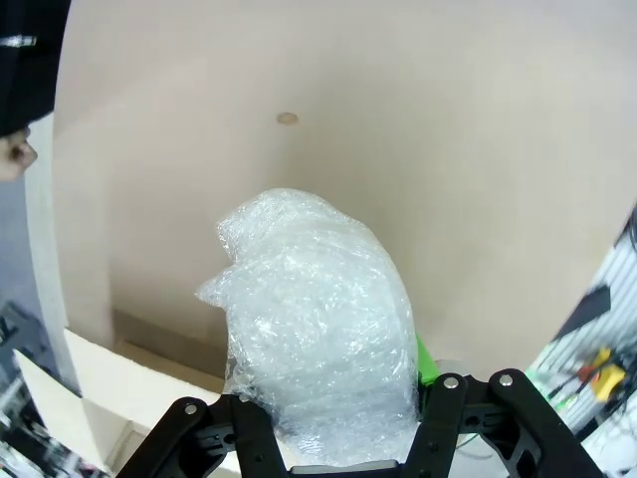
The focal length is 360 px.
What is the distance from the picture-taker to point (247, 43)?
245 millimetres

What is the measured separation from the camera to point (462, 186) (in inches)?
11.15

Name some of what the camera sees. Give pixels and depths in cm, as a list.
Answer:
- wrapped clock (318, 329): 10.1 cm

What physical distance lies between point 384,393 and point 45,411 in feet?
1.76

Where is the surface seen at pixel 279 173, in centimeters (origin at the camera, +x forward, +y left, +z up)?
(29.4, 3.1, 5.8)

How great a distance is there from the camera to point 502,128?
25.6 centimetres

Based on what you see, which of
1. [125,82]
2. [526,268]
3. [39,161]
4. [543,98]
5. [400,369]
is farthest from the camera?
[39,161]

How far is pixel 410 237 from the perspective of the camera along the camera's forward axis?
1.018ft

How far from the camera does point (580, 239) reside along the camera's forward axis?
11.53 inches

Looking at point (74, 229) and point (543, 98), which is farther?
point (74, 229)

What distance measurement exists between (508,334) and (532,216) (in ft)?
0.47

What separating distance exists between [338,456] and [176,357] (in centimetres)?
36.4

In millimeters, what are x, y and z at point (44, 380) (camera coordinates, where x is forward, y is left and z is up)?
(329, 335, -169)

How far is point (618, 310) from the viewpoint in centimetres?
49.4

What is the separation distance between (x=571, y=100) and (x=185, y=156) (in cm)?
33.8

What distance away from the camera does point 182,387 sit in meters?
0.27

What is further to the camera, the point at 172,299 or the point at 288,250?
the point at 172,299

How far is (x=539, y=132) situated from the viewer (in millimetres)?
252
